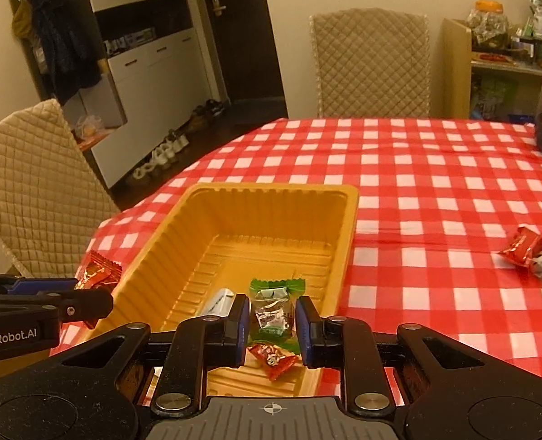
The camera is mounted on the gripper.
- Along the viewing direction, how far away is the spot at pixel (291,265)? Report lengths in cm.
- 38.0 cm
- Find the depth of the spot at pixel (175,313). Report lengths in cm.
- 35.2 cm
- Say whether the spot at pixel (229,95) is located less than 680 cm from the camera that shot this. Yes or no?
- yes
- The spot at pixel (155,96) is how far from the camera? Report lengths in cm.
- 242.8 cm
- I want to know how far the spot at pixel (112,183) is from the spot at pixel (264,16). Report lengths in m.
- 1.979 m
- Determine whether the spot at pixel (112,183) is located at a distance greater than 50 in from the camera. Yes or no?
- yes
